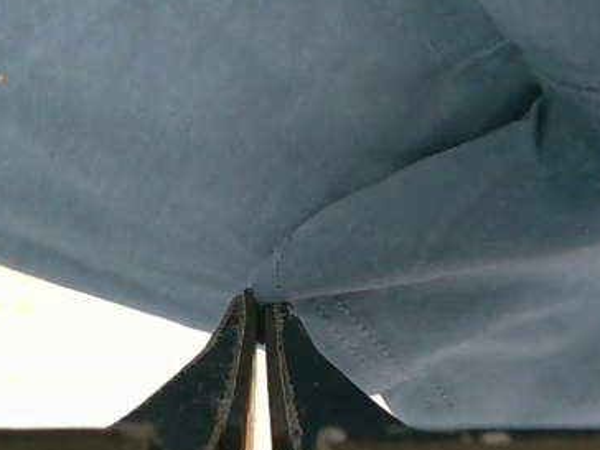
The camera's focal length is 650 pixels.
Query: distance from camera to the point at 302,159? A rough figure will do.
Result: Roughly 15 cm.
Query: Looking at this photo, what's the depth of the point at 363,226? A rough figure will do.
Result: Roughly 15 cm.
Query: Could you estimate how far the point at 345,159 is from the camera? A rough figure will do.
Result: Roughly 15 cm.
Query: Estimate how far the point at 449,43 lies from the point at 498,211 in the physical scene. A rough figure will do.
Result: Roughly 4 cm.
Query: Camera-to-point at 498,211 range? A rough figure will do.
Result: Roughly 14 cm.
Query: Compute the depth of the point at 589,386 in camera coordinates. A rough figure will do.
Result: Roughly 20 cm.
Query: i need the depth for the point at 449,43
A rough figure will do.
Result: Roughly 13 cm.
